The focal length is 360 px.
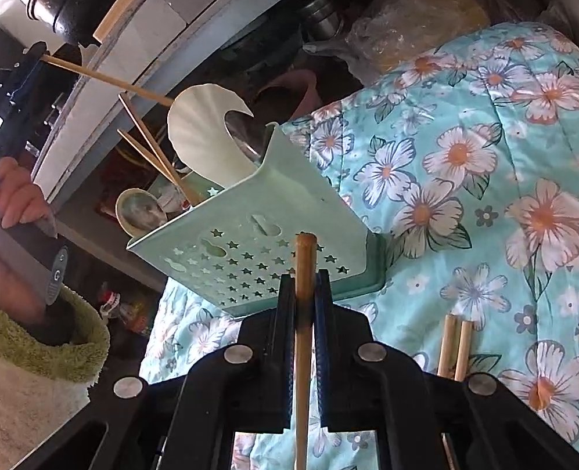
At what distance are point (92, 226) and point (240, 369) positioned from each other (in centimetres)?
119.9

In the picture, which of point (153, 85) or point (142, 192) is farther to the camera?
point (153, 85)

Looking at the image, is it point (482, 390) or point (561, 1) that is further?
point (561, 1)

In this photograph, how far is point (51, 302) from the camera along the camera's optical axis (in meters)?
0.22

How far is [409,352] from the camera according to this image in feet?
0.75

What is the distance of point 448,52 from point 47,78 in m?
0.94

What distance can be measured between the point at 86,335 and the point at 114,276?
3.774ft

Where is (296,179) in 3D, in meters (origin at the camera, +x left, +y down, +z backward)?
(-0.005, -0.036, -0.232)

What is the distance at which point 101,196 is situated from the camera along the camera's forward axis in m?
1.12

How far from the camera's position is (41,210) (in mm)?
220

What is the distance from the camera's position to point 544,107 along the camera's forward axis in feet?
0.74

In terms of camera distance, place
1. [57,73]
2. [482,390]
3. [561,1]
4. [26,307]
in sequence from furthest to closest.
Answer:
[57,73] > [561,1] > [26,307] > [482,390]

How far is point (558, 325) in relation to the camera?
0.520 ft

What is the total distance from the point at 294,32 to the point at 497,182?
0.72 metres

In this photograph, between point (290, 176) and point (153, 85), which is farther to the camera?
point (153, 85)

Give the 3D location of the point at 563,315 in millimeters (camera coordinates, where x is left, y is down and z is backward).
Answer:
(-156, 51, -158)

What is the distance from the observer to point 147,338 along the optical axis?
1.36 meters

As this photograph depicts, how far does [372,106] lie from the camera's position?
1.299ft

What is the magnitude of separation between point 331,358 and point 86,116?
544mm

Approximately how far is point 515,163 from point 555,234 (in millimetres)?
74

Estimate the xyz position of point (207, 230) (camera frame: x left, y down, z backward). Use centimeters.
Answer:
(6.1, -0.3, -26.1)

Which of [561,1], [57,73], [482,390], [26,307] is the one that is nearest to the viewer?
[482,390]

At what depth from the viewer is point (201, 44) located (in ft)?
1.22
